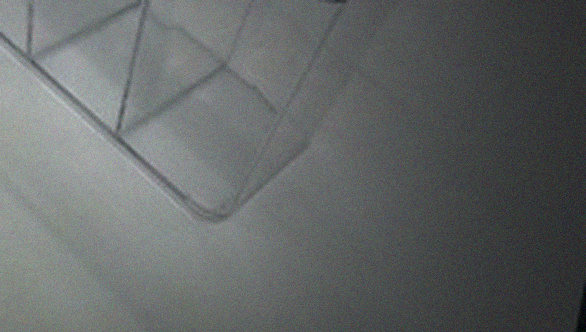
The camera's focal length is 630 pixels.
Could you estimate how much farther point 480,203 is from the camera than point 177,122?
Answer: 62 millimeters
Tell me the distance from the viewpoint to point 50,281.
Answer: 160 millimeters
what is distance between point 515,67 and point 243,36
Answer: 190 millimeters
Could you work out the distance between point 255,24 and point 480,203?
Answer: 132 millimeters
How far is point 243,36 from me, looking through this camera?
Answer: 143 millimeters
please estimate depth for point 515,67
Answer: 298 millimeters
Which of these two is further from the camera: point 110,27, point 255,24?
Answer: point 110,27
